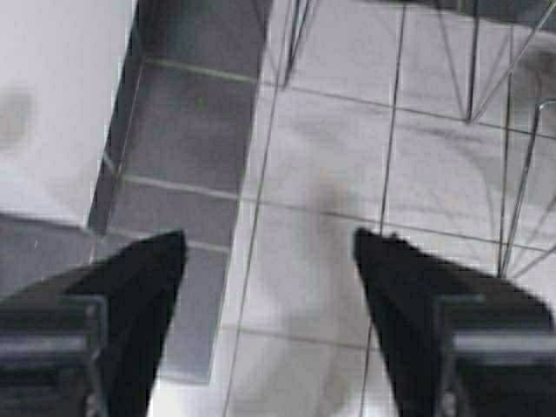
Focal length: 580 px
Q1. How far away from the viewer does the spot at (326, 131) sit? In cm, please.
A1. Around 126.3 cm.

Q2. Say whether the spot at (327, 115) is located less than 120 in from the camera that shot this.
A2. yes

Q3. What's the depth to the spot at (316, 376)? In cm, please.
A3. 118.1 cm.

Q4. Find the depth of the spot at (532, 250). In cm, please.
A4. Roughly 127.5 cm.

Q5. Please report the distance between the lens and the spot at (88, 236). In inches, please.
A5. About 45.9 in.

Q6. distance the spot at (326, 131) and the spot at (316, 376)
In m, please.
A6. About 0.524 m apart.

